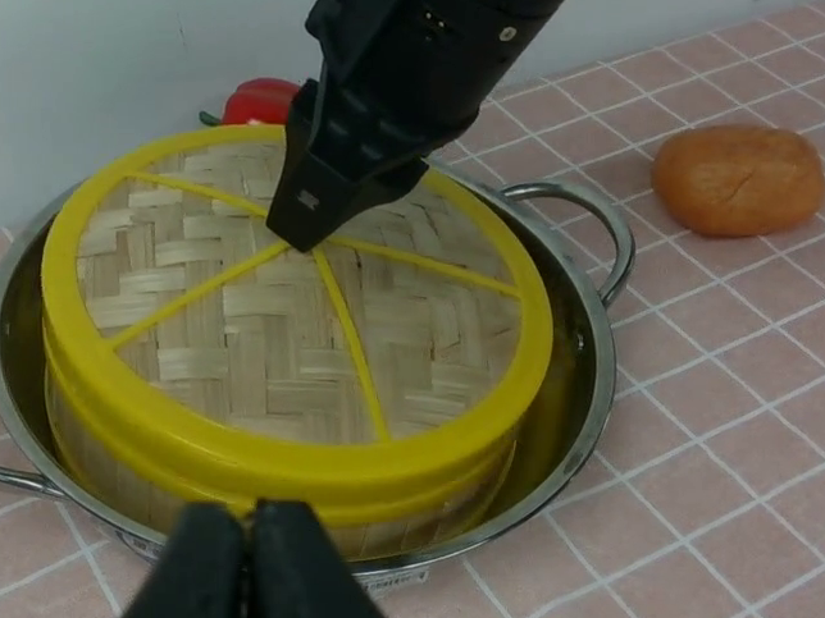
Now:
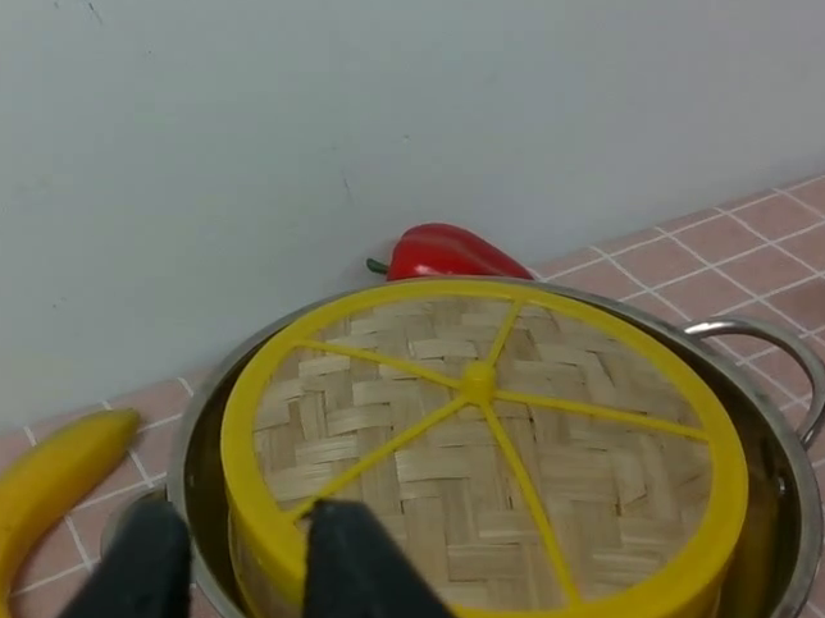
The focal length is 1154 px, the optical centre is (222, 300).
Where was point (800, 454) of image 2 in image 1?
[600, 314]
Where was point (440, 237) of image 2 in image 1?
[272, 92]
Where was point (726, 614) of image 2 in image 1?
[521, 462]
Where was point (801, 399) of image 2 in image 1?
[605, 264]
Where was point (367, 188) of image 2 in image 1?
[201, 37]
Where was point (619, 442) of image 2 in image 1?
[432, 296]
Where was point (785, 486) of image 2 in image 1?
[584, 343]
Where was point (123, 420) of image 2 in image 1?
out of view
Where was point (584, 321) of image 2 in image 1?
hidden
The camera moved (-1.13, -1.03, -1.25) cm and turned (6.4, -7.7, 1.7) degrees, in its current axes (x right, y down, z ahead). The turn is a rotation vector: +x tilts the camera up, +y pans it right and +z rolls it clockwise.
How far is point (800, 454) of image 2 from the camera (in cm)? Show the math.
Match in image 1: (600, 314)
Lens distortion: small
With the camera's turn undone = (600, 314) rotated by (-6.4, 7.7, -1.7) degrees = (787, 434)
Disparity in y = 434 - 454 = -20 px
Pixels from centre = 434 - 300 = 134 px
Depth = (focal length * move down - pixels from centre * move ahead) / disparity = (1154 * (-1.03) - 134 * (-1.25)) / (-20) = (-1188.62 - (-167.5)) / (-20) = -1021.12 / (-20) = 51.1 cm
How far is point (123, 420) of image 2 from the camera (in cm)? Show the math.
Match in image 1: out of view, so can't triangulate
Depth ~ 61.3 cm
